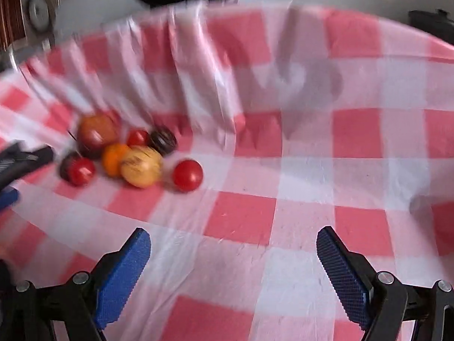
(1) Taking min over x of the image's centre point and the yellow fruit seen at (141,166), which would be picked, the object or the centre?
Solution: the object
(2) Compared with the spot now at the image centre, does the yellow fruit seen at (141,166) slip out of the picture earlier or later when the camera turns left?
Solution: later
